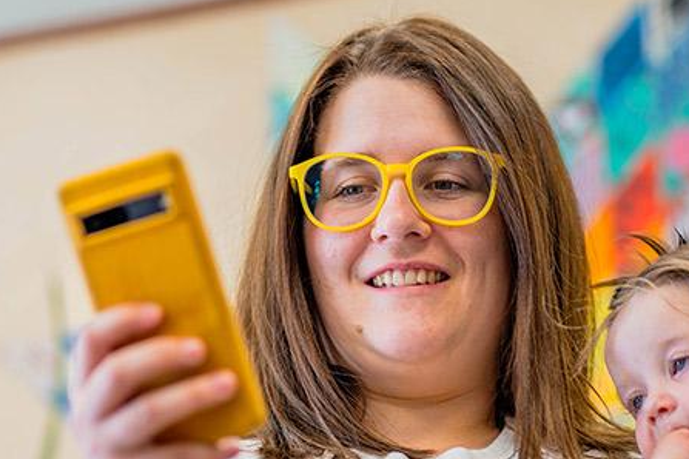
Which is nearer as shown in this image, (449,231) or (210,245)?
(210,245)

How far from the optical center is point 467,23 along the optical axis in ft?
8.47

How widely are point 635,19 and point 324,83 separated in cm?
114

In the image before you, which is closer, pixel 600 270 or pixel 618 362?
pixel 618 362

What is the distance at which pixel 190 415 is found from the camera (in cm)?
84

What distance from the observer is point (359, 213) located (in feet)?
4.48

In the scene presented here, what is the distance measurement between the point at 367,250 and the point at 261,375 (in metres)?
0.16

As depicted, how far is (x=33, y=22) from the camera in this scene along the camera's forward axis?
291 centimetres

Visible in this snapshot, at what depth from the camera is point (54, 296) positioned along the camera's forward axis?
270cm

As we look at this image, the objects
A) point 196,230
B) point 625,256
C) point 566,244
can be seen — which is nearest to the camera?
point 196,230

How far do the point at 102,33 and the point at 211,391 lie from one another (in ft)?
6.77

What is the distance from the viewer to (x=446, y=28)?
1.47 meters

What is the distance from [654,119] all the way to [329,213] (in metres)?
1.16

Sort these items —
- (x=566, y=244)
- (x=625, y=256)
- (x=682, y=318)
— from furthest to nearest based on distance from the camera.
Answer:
(x=625, y=256)
(x=566, y=244)
(x=682, y=318)

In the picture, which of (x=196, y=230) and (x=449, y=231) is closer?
(x=196, y=230)

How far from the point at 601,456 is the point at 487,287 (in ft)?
0.64

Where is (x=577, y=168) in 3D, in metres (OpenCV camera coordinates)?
(0.39, -0.10, 2.46)

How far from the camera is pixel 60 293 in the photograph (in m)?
2.70

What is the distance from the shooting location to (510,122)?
1.41 m

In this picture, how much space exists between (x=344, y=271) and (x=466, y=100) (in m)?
0.20

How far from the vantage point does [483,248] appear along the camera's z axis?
1.39 metres

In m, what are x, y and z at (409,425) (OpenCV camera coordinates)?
(0.06, 0.19, 1.39)

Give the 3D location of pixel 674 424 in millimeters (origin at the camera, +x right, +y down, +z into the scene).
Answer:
(277, 163, 1227)
